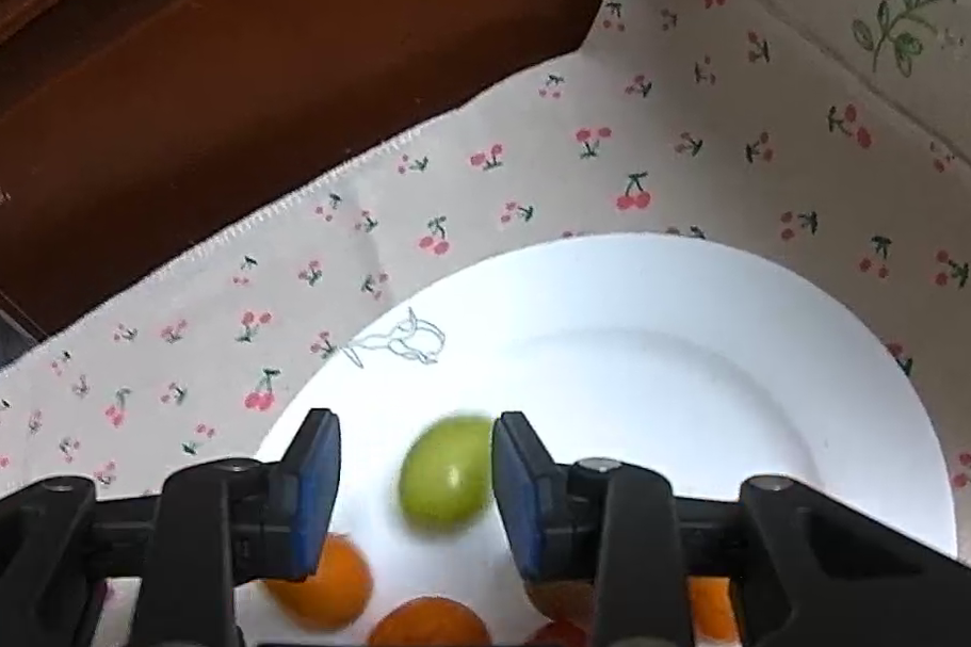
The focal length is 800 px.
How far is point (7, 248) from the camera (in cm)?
41.0
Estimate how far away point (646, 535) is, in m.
0.080
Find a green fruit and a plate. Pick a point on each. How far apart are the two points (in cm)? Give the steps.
Green fruit: pixel (447, 466), depth ≈ 21.4 cm
Plate: pixel (689, 360), depth ≈ 21.1 cm
Gap across the image ≈ 7.4 cm
Depth gap = 21.4 - 21.1 = 0.3 cm
Straight-line distance = sqrt(gap across the image^2 + depth gap^2) = sqrt(7.4^2 + 0.3^2) = 7.4 cm
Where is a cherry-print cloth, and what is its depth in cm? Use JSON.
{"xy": [790, 85], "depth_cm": 23.1}
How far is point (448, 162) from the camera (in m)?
0.325
